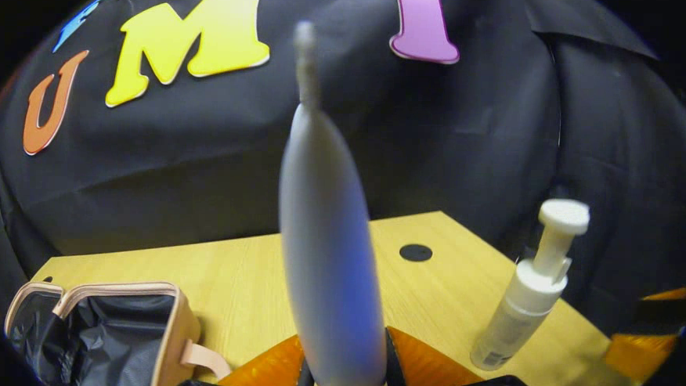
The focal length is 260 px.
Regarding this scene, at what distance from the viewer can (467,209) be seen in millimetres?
487

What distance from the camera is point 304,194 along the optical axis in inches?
3.05

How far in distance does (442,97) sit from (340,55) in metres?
0.203

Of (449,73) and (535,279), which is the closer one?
(535,279)

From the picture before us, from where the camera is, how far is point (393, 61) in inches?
14.56

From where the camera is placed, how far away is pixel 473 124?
17.00 inches

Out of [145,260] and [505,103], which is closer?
[145,260]

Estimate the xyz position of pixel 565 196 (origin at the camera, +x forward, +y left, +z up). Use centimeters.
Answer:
(38.5, -48.6, 1.2)

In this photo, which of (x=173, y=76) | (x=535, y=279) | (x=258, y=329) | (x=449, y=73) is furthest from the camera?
(x=449, y=73)

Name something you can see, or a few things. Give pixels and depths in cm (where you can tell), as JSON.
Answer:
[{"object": "wooden table", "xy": [231, 290], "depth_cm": 28.0}, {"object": "white tube", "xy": [328, 258], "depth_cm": 7.5}, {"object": "white pump bottle", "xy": [528, 297], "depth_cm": 10.8}, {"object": "open pink suitcase", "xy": [113, 341]}]

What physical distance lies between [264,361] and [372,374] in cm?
5.2

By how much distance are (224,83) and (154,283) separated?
1.105 feet

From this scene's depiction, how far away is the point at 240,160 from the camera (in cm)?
37.7

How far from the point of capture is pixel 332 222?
0.251 ft

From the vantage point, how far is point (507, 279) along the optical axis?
0.261 m

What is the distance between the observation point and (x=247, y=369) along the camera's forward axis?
77 mm

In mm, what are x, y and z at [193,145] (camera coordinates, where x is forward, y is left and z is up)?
(350, 245, 97)

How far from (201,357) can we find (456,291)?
28.5 centimetres
